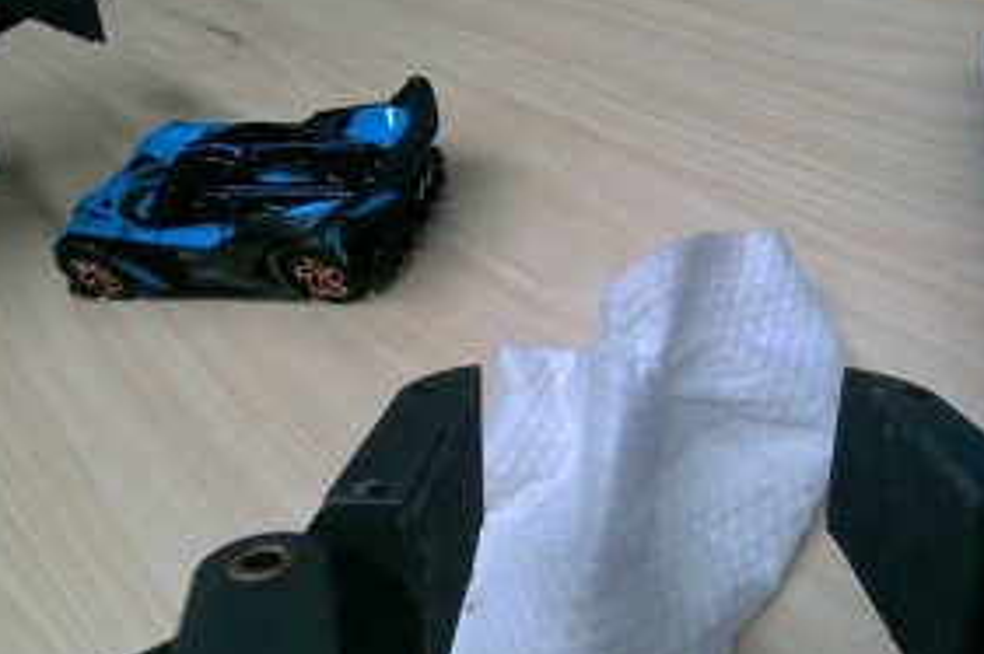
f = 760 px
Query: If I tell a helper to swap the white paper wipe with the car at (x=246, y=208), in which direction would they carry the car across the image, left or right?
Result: right
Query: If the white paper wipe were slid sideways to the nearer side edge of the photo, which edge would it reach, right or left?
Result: right
